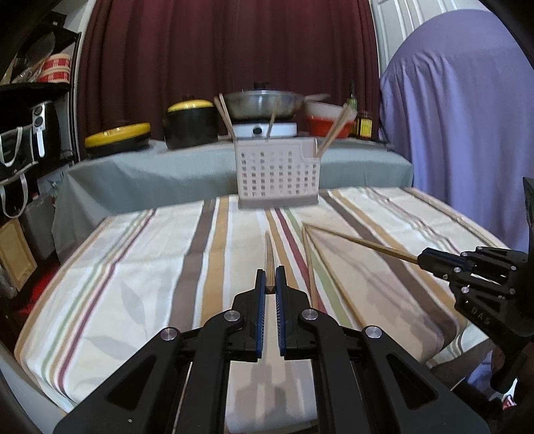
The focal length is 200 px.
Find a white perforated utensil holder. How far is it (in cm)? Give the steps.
Position in the image: (277, 171)
Edge pixels: (236, 174), (319, 170)
Apparent span = √((319 - 236)² + (174 - 170)²) = 83 px
Real span ≈ 18.0 cm
Depth = focal length · real span / apparent span = 200 · 18.0 / 83 = 43.4 cm
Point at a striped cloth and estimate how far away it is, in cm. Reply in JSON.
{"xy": [151, 270], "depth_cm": 25.8}
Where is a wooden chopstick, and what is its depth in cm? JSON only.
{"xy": [314, 295], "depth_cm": 22.1}
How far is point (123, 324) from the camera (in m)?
0.171
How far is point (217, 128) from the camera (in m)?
0.701
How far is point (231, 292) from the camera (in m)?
0.231
